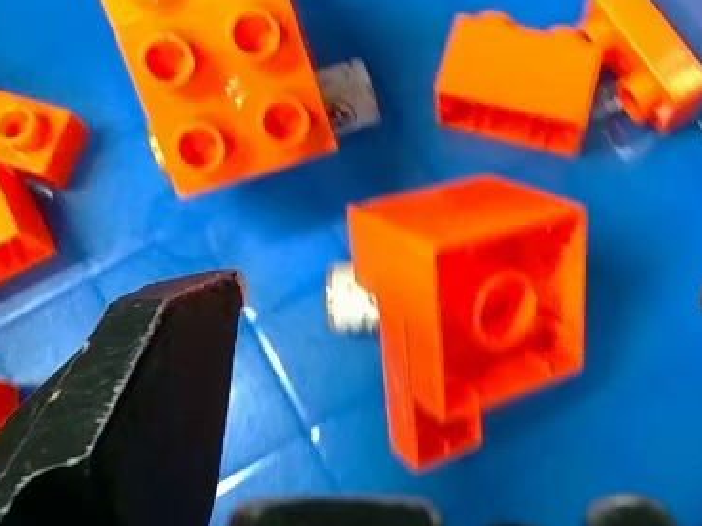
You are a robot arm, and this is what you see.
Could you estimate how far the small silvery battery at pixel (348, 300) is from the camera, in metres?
Around 0.14 m.
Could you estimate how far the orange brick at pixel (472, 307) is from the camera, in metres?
Around 0.12 m.
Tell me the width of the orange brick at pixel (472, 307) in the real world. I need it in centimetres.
Around 4 cm.
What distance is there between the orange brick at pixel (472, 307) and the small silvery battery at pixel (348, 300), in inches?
Around 1 in.
